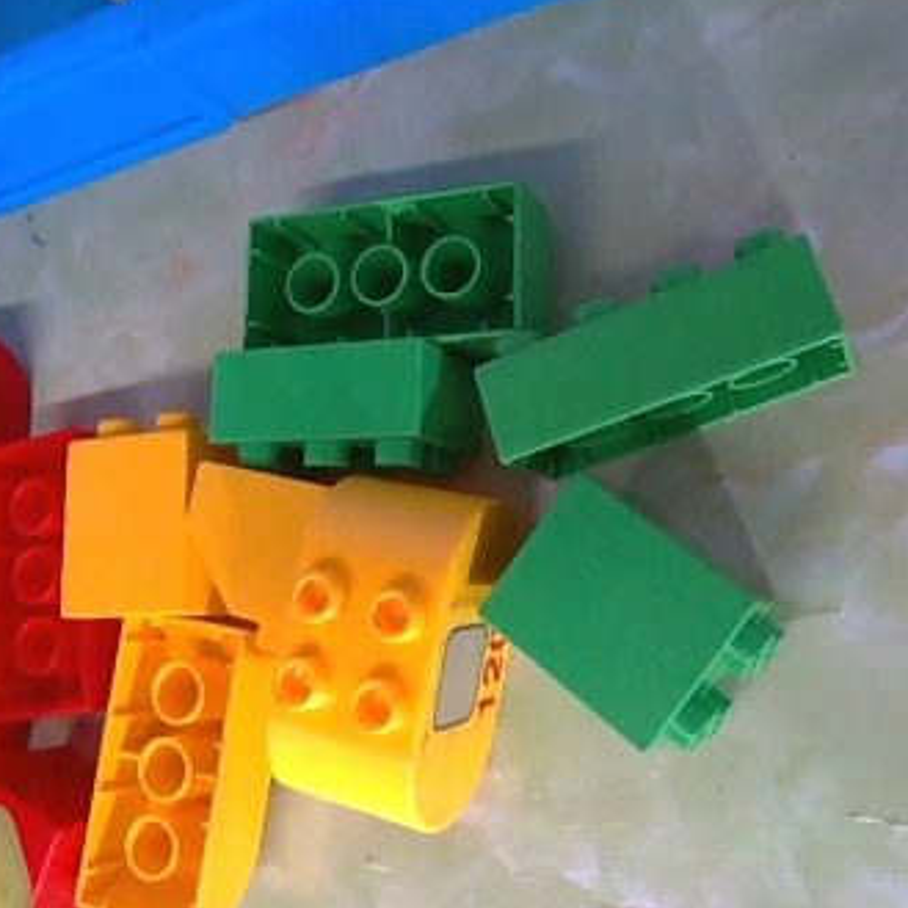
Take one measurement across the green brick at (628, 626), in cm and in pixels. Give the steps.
True size ≈ 3.1 cm
Edge pixels: (579, 696), (684, 547)
Size in the image = √((684 - 579)² + (696 - 547)²) = 182 px
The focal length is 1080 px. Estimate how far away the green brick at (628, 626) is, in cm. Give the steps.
Distance = focal length × true size / size in the image = 1080 × 3.1 / 182 = 18.4 cm
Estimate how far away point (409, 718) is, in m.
0.187
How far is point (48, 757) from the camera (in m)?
0.250
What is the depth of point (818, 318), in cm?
17.7
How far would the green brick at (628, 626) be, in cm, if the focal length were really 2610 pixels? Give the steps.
Distance = focal length × true size / size in the image = 2610 × 3.1 / 182 = 44.5 cm
